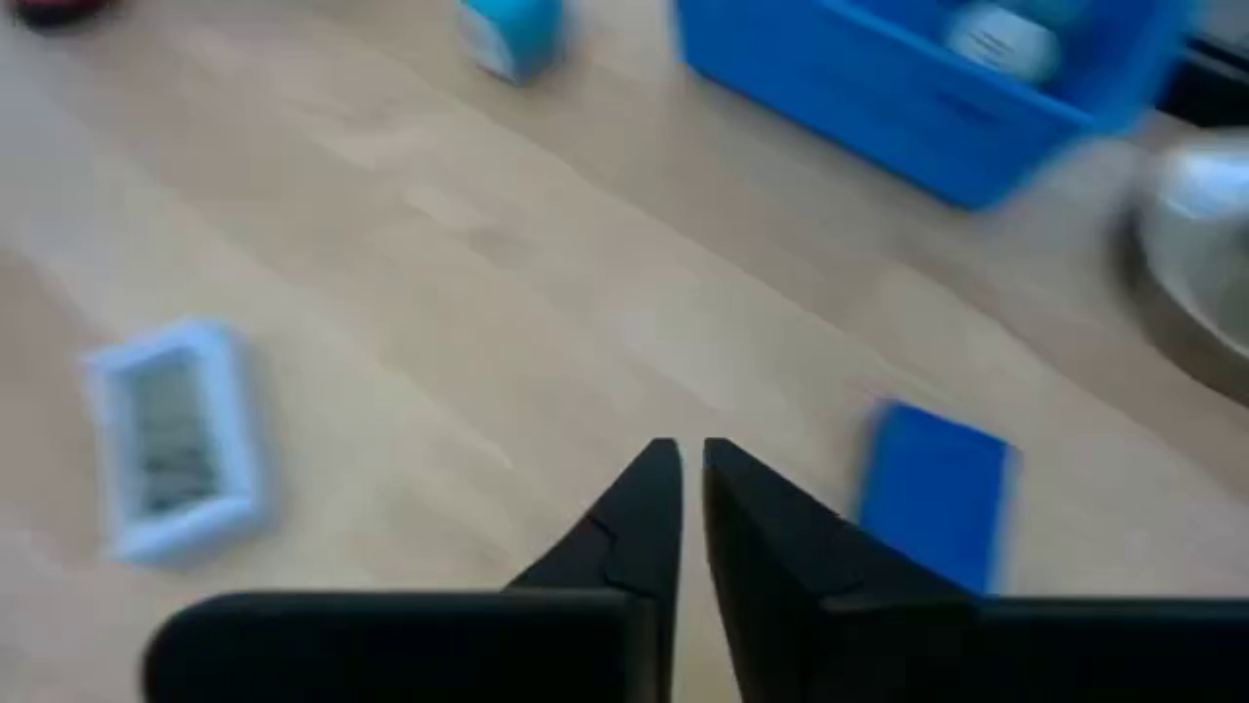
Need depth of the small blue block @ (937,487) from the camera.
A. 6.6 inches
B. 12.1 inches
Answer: A.
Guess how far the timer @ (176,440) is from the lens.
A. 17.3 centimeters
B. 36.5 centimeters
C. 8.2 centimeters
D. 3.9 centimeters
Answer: A.
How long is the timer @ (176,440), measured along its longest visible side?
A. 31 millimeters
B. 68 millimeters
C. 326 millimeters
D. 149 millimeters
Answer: B.
